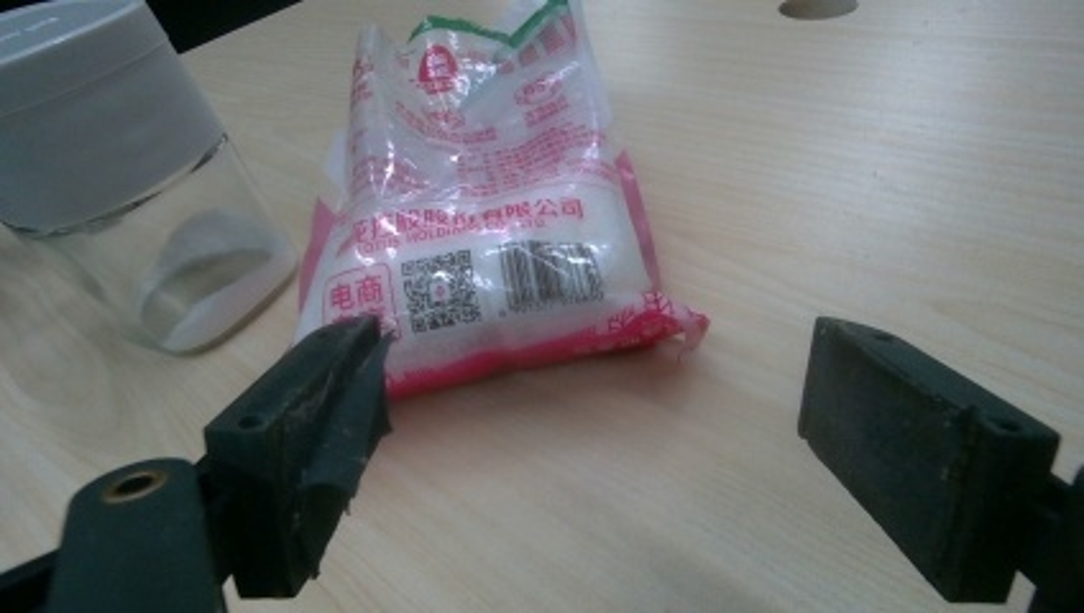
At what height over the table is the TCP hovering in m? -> The tool tip's height over the table is 0.067 m.
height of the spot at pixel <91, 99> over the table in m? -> Measured up from the table, the spot at pixel <91, 99> is at 0.098 m.
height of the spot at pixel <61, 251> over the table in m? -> Relative to the table, the height of the spot at pixel <61, 251> is 0.055 m.
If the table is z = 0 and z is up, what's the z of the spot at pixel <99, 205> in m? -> Measured up from the table, the spot at pixel <99, 205> is at 0.069 m.
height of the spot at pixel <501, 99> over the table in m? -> The spot at pixel <501, 99> is 0.051 m above the table.
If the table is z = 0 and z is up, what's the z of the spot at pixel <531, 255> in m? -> Measured up from the table, the spot at pixel <531, 255> is at 0.045 m.
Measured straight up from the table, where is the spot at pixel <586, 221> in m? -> Relative to the table, the height of the spot at pixel <586, 221> is 0.046 m.
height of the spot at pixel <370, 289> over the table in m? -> Measured up from the table, the spot at pixel <370, 289> is at 0.046 m.
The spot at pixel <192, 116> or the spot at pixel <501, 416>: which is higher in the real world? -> The one that's higher is the spot at pixel <192, 116>.
